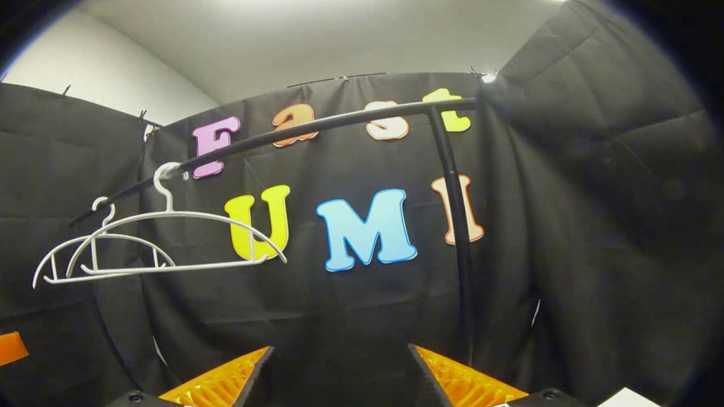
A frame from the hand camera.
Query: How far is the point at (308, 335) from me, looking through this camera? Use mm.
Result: around 910 mm
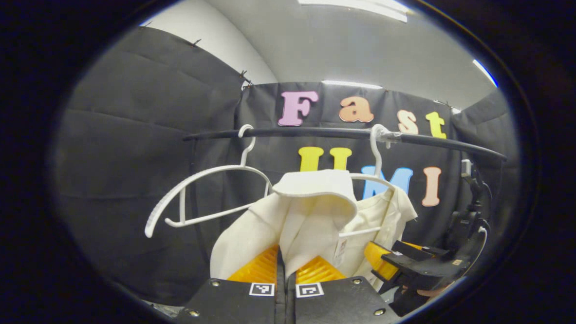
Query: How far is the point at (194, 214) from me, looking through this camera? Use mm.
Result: around 408 mm
